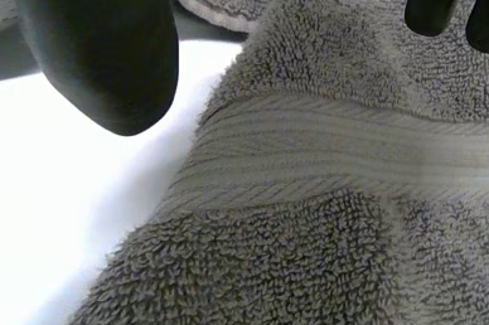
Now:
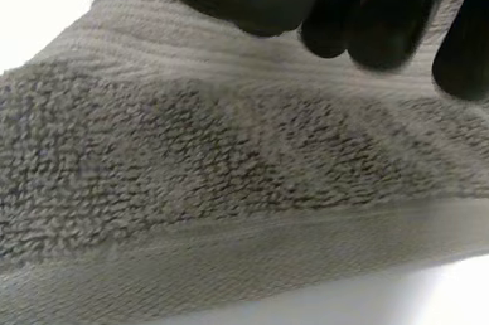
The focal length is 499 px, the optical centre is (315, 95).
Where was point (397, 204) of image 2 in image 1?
out of view
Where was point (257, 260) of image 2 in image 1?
out of view
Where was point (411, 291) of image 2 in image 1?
out of view
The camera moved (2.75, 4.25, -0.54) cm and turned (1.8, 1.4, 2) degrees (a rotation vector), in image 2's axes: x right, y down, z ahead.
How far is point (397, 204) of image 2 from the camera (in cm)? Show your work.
In image 1: out of view, so can't triangulate
Depth ≈ 14.8 cm
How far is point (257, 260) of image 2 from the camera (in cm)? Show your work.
In image 1: out of view, so can't triangulate
Depth ≈ 11.7 cm
